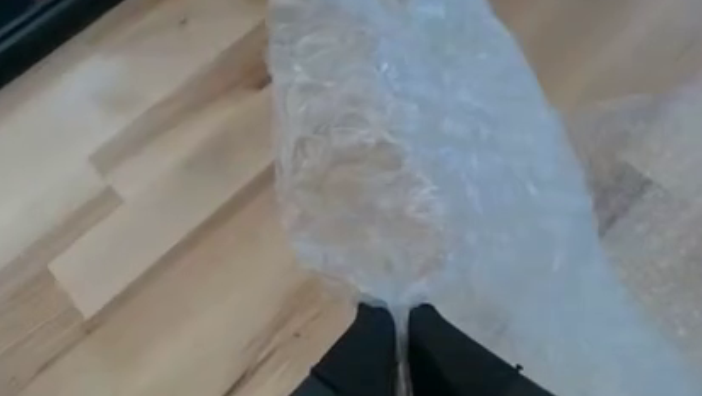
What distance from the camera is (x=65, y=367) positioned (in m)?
0.260

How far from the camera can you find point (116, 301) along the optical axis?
10.78 inches

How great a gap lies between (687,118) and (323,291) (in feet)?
0.661

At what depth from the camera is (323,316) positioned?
254 millimetres

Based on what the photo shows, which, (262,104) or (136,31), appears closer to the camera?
(262,104)

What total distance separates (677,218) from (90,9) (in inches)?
14.82

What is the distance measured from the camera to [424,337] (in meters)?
0.086

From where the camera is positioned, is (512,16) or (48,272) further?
(512,16)

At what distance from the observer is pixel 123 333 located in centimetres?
26.4

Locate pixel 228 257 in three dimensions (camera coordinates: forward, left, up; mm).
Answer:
(277, 62, -30)

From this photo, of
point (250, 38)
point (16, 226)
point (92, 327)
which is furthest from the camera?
point (250, 38)

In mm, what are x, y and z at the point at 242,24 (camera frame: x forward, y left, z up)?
(361, 70, 110)

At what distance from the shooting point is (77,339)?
26.7cm

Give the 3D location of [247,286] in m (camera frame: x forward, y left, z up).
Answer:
(0.267, 0.051, -0.044)

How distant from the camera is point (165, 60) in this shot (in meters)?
0.355

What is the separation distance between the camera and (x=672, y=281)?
238 millimetres

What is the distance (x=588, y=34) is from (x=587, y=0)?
0.088 ft

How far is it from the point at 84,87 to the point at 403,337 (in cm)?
33.1

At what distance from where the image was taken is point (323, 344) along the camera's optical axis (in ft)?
0.811

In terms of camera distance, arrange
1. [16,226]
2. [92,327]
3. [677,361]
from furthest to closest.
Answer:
[16,226]
[92,327]
[677,361]

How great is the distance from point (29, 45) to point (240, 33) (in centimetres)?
14.2

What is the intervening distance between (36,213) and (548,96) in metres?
0.290

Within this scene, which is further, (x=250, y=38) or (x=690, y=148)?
(x=250, y=38)
